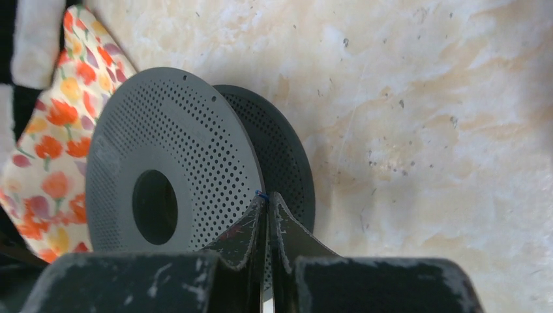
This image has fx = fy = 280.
- Less than 5.2 in from the camera: is that where the point at 217,28 is?
(1) Yes (2) No
- (2)
- distance camera the point at 358,45
(1) 4.0 in (2) 7.3 in (3) 24.4 in (4) 13.3 in
- (2)
- What is the Euclidean distance between the point at 257,127 and the point at 217,28?
(1) 11.6 in (2) 7.0 in (3) 19.0 in (4) 4.3 in
- (4)
- Depth estimate for the point at 47,176, please.
(1) 1.8 in (2) 3.5 in (3) 6.7 in (4) 13.0 in
- (4)
- Is the point at 257,127 at a shallower depth than the point at 526,178?
(1) No (2) Yes
- (1)
- what depth is the point at 479,197 at
(1) 2.1 in (2) 3.5 in (3) 5.9 in
- (3)
- For this image, determine the depth of the point at 304,196.
(1) 17.8 in (2) 26.6 in (3) 8.0 in (4) 11.9 in
- (3)
